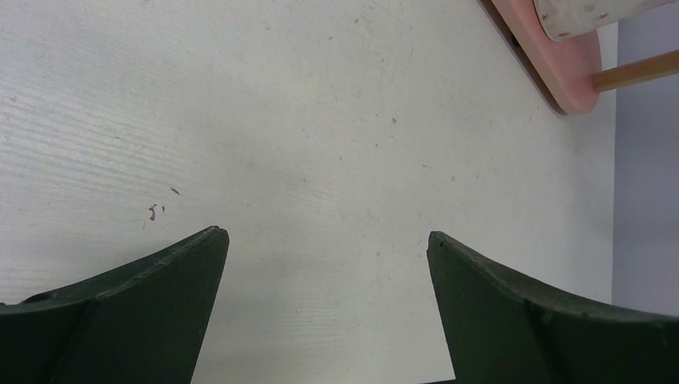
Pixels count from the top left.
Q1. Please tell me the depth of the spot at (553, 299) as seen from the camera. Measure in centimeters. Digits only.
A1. 7.6

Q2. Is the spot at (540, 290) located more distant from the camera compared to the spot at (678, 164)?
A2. no

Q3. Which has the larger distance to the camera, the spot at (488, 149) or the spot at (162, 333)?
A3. spot at (488, 149)

